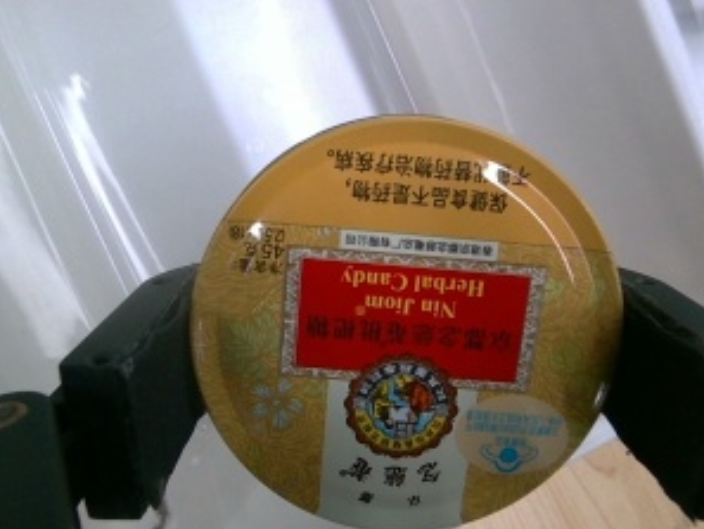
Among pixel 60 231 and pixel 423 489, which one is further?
pixel 60 231

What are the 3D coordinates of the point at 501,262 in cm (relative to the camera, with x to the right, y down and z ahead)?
(2.3, 0.0, 7.9)

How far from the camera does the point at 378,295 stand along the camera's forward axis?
7.9 cm

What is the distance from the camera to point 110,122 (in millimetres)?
217

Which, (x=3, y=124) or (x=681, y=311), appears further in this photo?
(x=3, y=124)

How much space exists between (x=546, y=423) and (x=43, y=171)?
8.42 inches

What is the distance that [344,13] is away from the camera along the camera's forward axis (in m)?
0.234

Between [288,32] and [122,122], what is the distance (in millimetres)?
82

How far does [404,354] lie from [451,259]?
0.054ft

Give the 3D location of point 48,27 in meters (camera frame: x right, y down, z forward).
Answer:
(-0.125, -0.098, 0.213)

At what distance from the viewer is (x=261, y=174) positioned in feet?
0.254

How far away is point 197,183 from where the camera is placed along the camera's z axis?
0.730 feet

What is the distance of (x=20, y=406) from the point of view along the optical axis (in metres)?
0.064

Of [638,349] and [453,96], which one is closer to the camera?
[638,349]

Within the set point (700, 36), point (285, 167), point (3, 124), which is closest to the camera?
point (285, 167)

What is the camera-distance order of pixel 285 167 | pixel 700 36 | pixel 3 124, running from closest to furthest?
pixel 285 167 < pixel 3 124 < pixel 700 36

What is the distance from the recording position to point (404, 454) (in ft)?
0.275

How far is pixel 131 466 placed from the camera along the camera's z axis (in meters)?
0.068

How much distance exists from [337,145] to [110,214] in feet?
0.564

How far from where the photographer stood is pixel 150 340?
7.1 centimetres

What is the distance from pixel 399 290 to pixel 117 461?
4.6 centimetres

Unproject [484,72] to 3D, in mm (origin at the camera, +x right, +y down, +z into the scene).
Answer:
(62, -89, 238)

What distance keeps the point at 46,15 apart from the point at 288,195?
0.661 feet
